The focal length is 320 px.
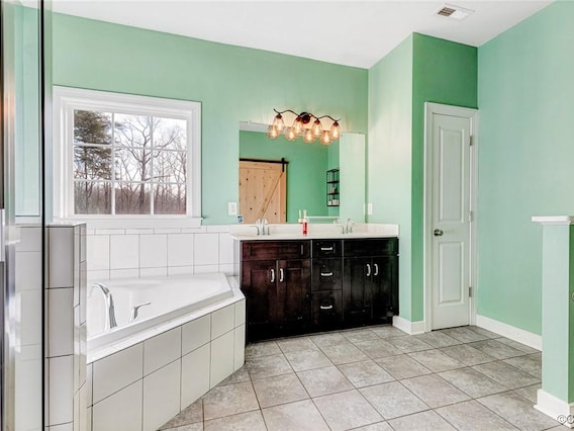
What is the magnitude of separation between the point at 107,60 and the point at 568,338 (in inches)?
143

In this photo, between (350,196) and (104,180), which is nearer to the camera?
(104,180)

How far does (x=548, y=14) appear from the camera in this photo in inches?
94.0

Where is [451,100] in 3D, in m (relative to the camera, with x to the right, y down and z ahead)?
(1.53, -1.06, 2.94)

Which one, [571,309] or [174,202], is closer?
[571,309]

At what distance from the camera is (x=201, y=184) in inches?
115

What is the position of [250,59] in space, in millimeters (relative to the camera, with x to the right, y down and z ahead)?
(-348, -1485, 3072)

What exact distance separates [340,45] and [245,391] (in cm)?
294

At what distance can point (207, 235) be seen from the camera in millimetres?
2934

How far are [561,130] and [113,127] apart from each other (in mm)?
3518

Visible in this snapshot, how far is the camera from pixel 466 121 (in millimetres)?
3001

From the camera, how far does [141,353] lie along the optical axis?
1.50m

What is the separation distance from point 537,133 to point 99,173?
3563 mm

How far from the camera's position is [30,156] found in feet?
3.20

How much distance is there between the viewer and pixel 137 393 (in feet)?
4.86

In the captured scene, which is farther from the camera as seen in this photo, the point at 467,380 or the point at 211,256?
the point at 211,256

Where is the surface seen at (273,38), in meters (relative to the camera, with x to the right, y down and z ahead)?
(-0.12, -1.60, 2.92)

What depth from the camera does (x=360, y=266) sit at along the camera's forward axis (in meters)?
2.89

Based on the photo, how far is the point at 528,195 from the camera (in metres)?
2.54

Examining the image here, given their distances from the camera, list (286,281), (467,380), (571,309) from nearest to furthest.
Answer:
(571,309) < (467,380) < (286,281)

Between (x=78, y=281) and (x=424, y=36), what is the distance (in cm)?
317

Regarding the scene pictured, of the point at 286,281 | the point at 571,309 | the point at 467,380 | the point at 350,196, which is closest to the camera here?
the point at 571,309

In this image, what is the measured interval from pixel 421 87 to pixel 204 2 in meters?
1.92
